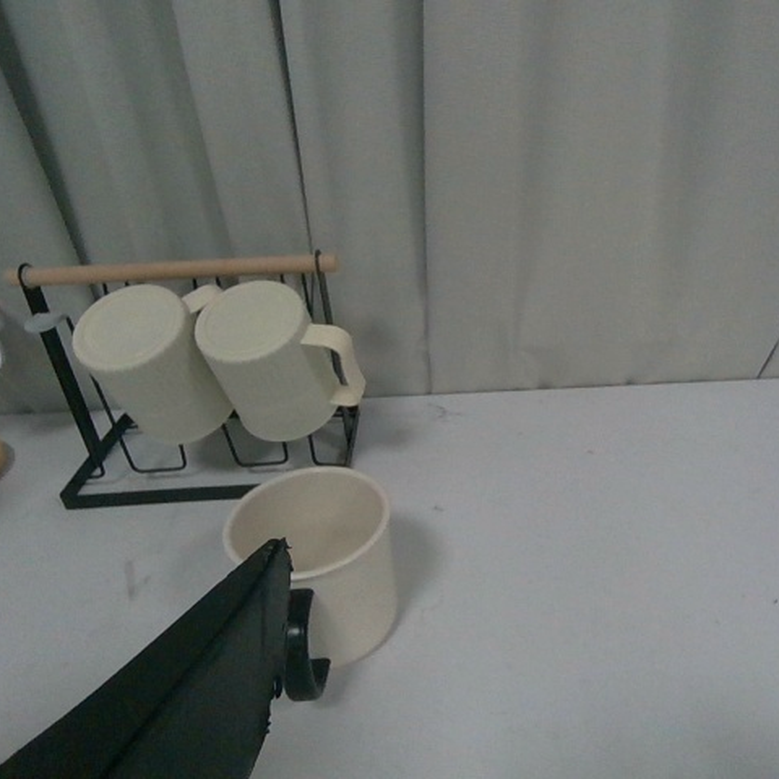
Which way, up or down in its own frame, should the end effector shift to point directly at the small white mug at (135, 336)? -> down
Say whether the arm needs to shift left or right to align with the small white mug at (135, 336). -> left
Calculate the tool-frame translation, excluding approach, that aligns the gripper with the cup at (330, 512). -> 106 millimeters left / 212 millimeters down
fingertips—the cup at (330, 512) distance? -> 350 millimeters
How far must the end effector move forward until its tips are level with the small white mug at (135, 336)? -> 311 millimeters
